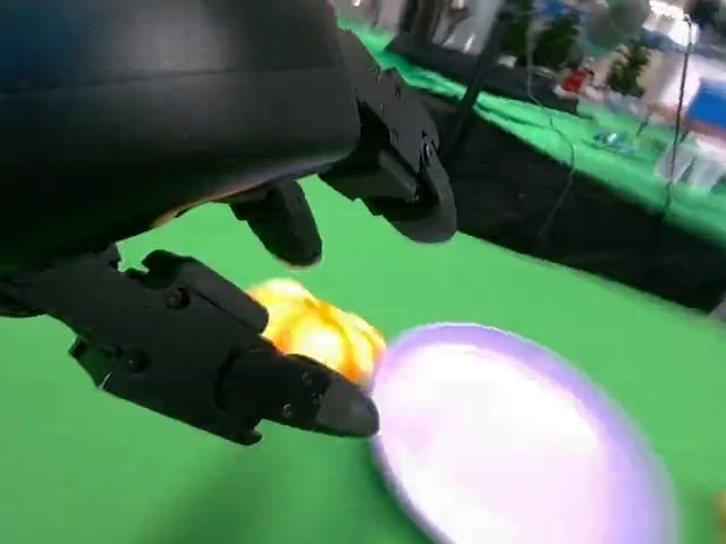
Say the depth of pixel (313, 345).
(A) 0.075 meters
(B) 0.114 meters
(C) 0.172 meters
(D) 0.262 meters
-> (D)
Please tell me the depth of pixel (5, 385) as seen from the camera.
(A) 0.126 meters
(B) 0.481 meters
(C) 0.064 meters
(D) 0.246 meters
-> (D)
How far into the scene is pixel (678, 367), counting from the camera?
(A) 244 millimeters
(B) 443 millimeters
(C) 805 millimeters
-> (B)
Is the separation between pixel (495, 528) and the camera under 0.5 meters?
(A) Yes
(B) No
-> (A)
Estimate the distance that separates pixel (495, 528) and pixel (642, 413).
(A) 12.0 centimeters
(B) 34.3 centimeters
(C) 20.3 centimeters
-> (C)
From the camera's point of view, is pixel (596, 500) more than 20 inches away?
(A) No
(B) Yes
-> (A)
